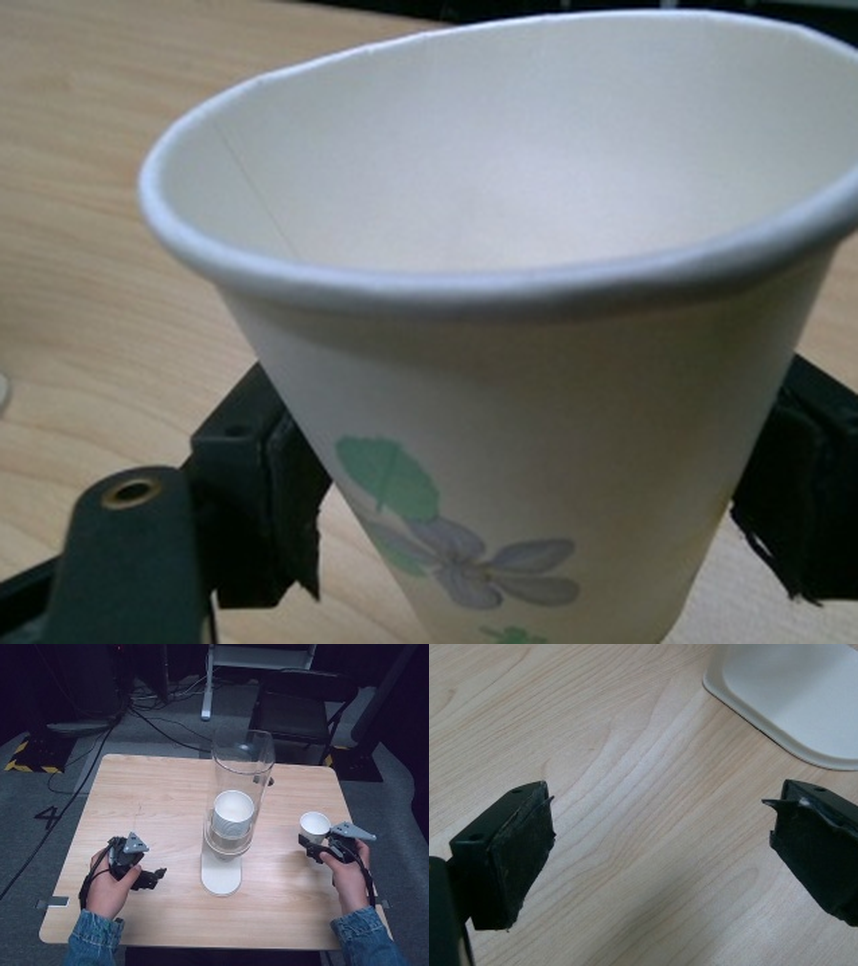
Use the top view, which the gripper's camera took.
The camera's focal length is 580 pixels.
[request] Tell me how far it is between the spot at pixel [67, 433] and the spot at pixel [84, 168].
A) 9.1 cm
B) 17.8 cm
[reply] B) 17.8 cm
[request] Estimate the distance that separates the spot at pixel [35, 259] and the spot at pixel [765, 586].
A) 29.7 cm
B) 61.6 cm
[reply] A) 29.7 cm
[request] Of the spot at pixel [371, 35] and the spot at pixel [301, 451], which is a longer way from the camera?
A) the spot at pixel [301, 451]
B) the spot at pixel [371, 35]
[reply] B) the spot at pixel [371, 35]
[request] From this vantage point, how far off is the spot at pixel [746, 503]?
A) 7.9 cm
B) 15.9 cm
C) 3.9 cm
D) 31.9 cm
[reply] A) 7.9 cm
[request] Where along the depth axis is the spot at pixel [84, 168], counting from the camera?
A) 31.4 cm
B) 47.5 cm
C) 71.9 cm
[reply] A) 31.4 cm
